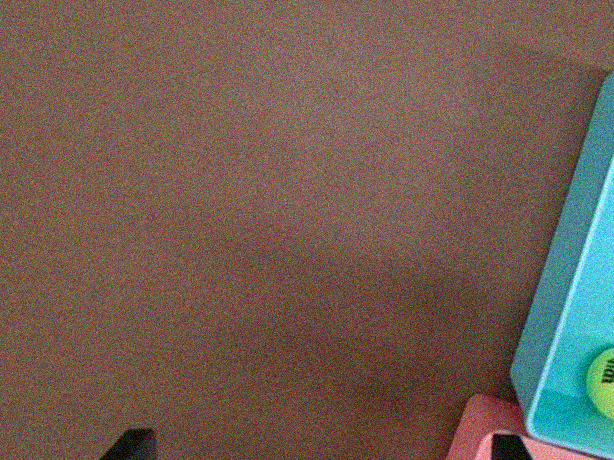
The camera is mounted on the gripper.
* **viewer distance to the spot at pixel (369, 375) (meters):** 0.540
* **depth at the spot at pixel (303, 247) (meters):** 0.533
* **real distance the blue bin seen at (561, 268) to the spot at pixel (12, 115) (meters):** 0.508
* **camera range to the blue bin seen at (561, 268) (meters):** 0.459
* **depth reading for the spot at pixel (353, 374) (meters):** 0.542
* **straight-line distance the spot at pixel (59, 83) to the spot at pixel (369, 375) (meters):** 0.392
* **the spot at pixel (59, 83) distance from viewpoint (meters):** 0.539
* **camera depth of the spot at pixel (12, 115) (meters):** 0.547
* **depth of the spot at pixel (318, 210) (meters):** 0.527
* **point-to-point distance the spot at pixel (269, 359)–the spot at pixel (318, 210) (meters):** 0.150
